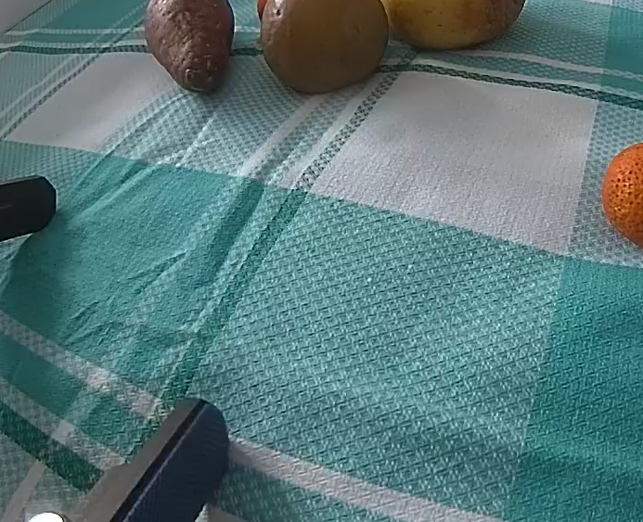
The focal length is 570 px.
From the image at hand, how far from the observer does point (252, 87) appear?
21.8cm

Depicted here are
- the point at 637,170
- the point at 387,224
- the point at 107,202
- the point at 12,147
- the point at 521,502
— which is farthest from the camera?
the point at 12,147

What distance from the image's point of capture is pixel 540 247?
0.136m

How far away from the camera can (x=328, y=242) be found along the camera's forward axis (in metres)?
0.149

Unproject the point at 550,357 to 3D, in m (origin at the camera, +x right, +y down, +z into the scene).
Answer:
(0.048, 0.021, 0.114)

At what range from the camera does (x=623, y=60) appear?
0.194 m

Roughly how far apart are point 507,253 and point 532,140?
0.050 metres

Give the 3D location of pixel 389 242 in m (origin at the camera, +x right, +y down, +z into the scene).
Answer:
(0.017, -0.005, 0.146)

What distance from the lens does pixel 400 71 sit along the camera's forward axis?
20.7 centimetres

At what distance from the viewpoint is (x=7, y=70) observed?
29.8cm

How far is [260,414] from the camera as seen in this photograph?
0.390ft

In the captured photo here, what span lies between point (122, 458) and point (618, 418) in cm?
10.6

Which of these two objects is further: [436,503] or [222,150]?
[222,150]

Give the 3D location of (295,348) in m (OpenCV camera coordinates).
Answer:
(-0.006, 0.020, 0.129)

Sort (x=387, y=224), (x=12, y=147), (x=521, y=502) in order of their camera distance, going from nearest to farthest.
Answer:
(x=521, y=502) → (x=387, y=224) → (x=12, y=147)

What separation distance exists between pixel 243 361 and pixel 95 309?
5.0 centimetres

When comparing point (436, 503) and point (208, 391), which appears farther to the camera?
point (208, 391)

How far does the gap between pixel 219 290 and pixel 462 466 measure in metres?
0.075

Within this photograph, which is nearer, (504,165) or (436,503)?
(436,503)

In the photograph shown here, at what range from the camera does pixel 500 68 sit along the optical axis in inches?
7.85

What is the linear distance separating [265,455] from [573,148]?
12.6 centimetres

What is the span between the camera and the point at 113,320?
0.474ft

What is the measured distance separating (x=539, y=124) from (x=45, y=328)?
0.163 meters
